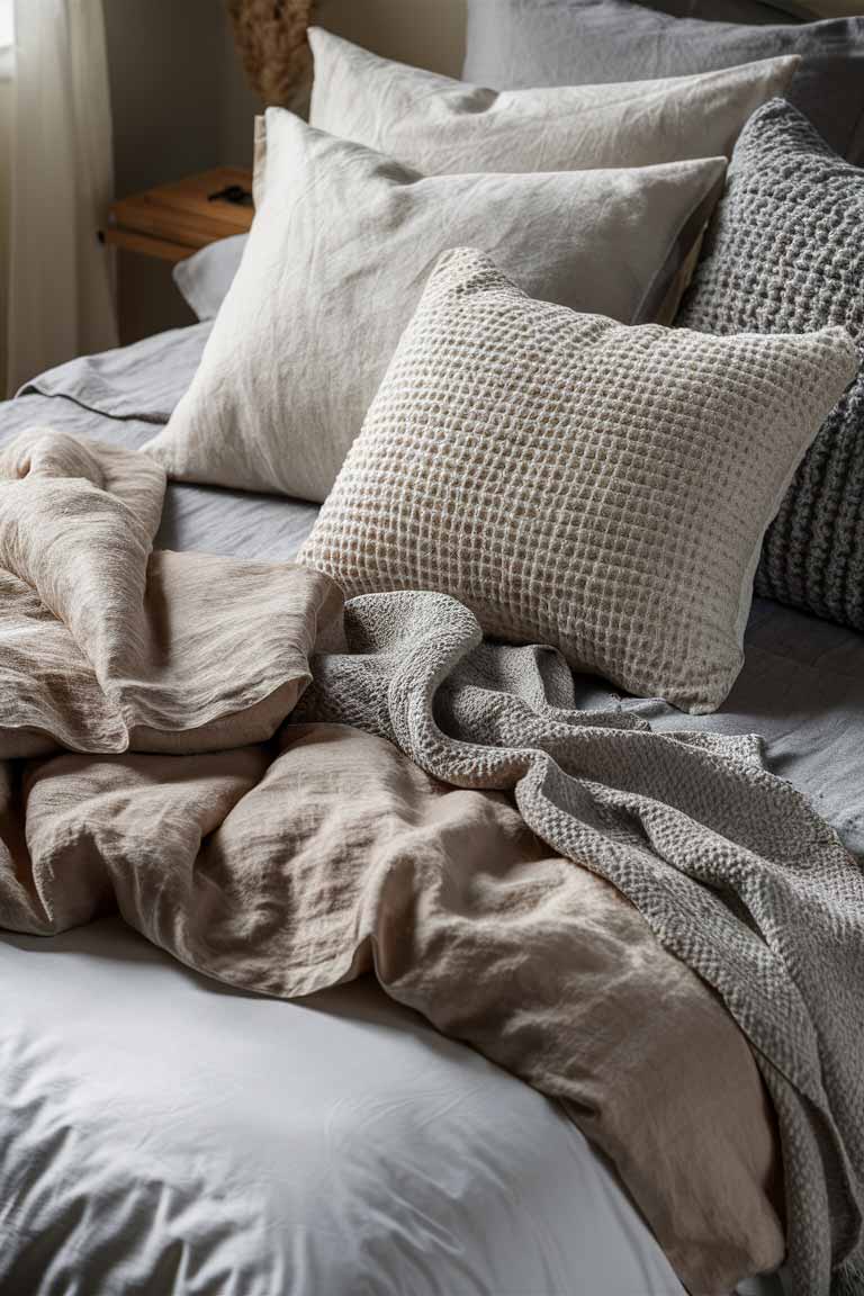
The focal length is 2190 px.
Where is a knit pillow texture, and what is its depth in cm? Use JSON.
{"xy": [581, 478], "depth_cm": 223.0}
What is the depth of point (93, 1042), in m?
1.783
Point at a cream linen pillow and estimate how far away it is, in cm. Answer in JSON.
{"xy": [376, 280], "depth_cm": 256.3}
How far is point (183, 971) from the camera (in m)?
1.857
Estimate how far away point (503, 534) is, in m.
2.257
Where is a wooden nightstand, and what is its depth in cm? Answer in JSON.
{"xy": [180, 215], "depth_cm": 354.5}
